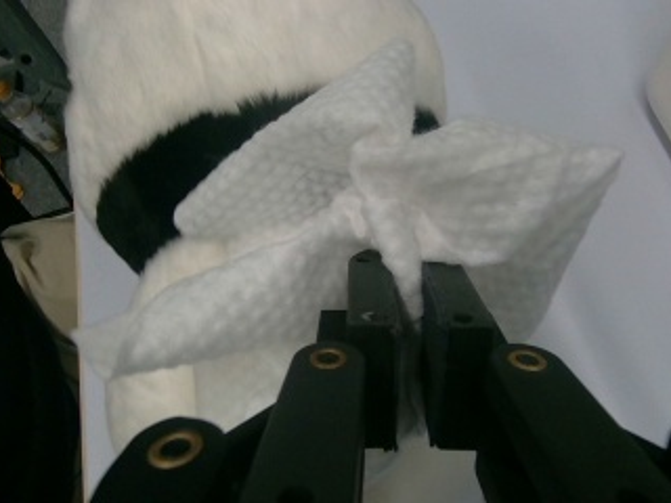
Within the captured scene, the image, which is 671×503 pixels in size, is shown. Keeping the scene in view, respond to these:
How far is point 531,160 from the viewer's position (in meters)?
0.090

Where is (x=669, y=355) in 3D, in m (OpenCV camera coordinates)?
(0.152, 0.047, 0.200)

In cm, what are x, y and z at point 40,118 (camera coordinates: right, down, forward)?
(-70.7, -32.0, 111.7)

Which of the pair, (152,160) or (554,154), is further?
(152,160)

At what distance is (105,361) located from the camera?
0.116 meters

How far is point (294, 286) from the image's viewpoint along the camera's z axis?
0.323ft

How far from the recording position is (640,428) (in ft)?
0.620

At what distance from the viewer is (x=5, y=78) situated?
4.208 ft

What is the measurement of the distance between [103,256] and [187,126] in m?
0.147

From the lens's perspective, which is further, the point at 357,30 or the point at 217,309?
the point at 357,30

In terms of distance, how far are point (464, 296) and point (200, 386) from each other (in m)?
0.064

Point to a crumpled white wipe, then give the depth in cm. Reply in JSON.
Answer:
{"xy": [330, 189], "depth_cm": 11.1}

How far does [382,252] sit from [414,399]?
1.23 inches

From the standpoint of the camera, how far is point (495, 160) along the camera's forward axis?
3.59 inches

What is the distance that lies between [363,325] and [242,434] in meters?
0.025

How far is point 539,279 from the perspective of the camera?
0.111 metres

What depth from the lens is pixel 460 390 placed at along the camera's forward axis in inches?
2.92

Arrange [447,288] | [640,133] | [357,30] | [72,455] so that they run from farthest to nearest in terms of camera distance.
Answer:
[72,455] → [640,133] → [357,30] → [447,288]
